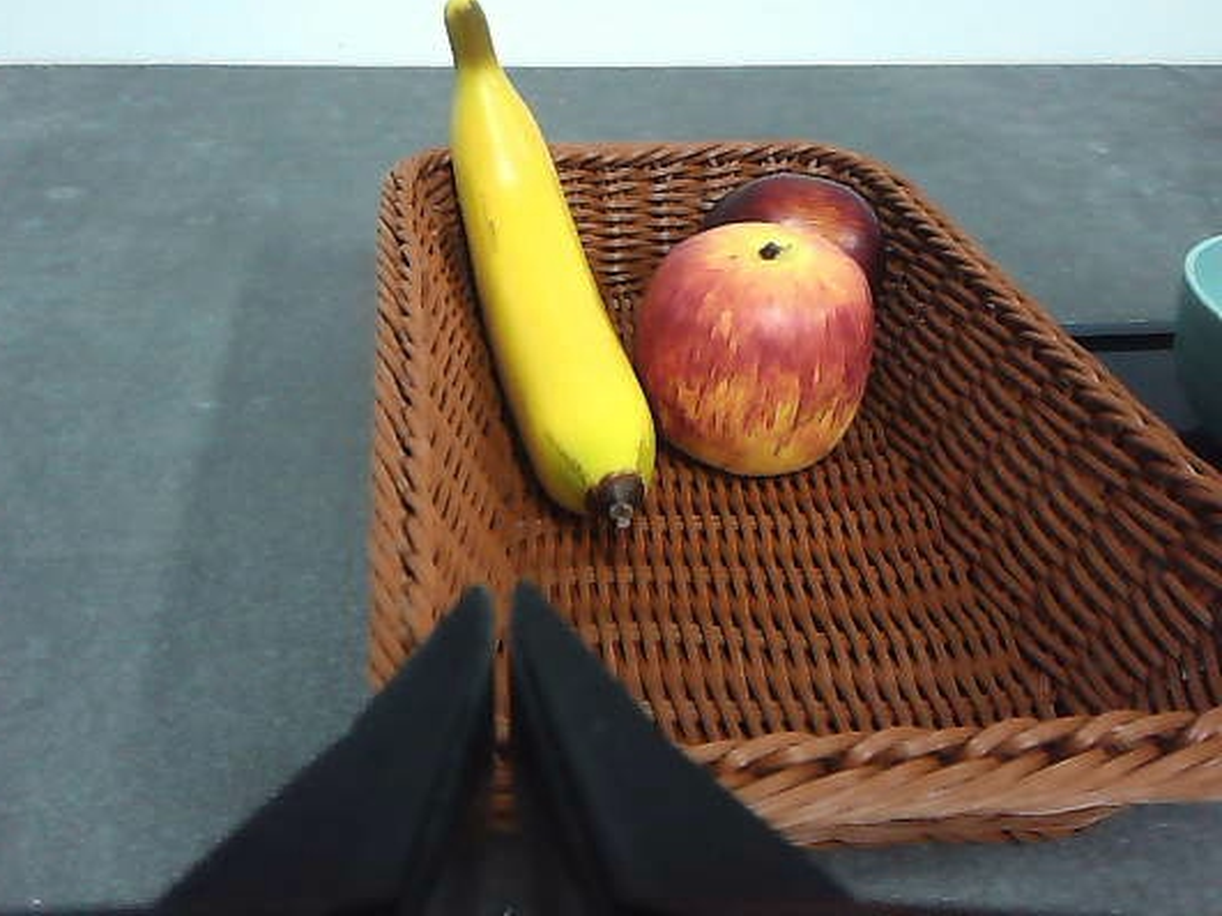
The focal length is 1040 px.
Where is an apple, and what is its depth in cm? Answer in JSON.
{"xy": [758, 344], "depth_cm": 29.0}
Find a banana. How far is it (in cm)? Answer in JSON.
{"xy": [546, 307], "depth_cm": 32.2}
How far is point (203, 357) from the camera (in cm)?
39.5
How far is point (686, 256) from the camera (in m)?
0.313
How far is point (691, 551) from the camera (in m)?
0.296
